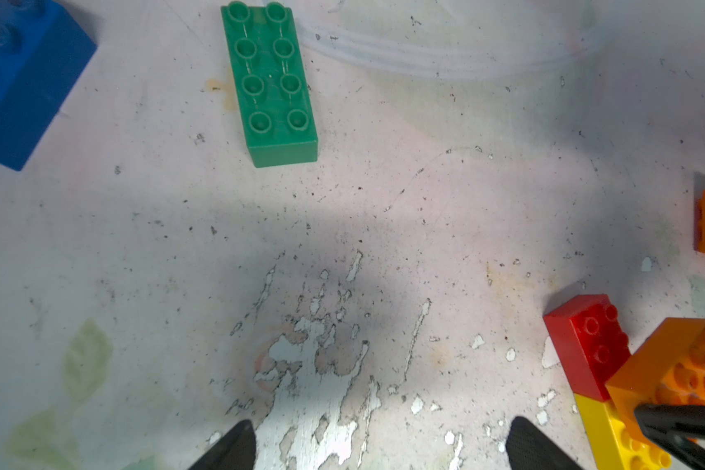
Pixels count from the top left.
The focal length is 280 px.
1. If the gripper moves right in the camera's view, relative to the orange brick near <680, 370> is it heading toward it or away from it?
toward it
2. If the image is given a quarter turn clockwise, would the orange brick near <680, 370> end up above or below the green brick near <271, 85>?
below
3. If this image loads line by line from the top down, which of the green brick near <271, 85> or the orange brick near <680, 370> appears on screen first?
the green brick
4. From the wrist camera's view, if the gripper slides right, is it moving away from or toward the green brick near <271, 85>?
away from
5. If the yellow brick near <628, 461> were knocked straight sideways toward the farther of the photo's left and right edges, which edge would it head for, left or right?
left
